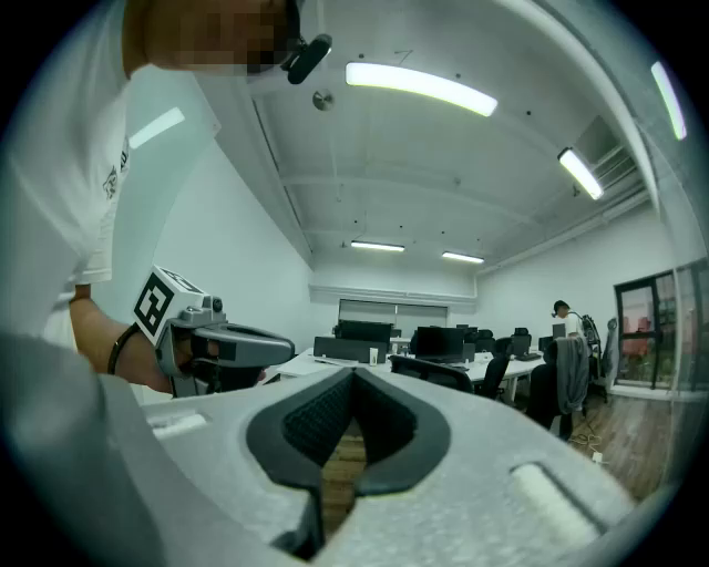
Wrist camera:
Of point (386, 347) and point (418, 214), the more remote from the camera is point (418, 214).
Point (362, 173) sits 2.57 metres from the camera.
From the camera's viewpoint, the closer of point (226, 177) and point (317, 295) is point (226, 177).
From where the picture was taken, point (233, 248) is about 1.60 metres away.
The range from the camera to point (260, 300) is 2.26 metres.
